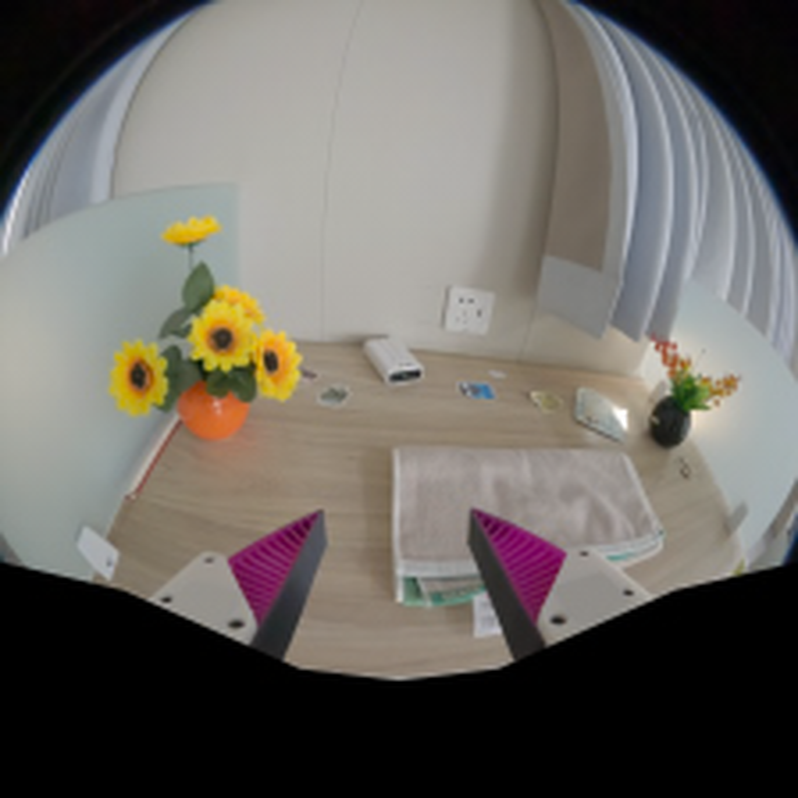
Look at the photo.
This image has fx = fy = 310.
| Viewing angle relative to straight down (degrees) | 53 |
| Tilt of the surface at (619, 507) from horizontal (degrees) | 1 |
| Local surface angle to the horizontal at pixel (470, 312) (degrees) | 90 |
